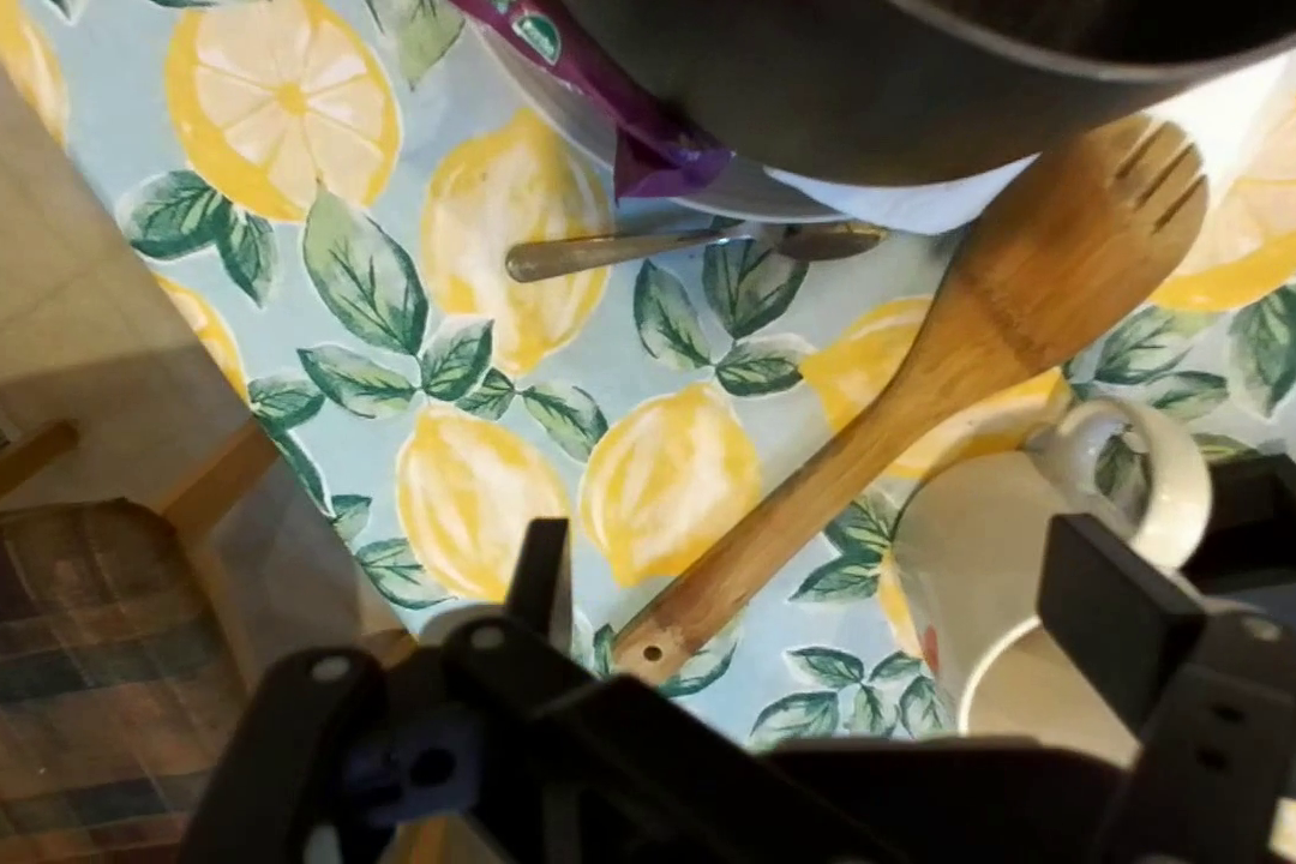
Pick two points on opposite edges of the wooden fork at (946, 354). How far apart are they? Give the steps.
Physical size ≈ 26.7 cm
Opposite edges: (616, 642), (1192, 142)
Size in the image = √((1192 - 616)² + (642 - 142)²) = 763 px
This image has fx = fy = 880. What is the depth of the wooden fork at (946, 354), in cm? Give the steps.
Distance = focal length · physical size / size in the image = 880 · 26.7 / 763 = 30.8 cm
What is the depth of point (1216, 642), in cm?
11.3
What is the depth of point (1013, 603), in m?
0.245
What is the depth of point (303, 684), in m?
0.103
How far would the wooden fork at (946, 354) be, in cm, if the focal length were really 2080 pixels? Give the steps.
Distance = focal length · physical size / size in the image = 2080 · 26.7 / 763 = 72.8 cm
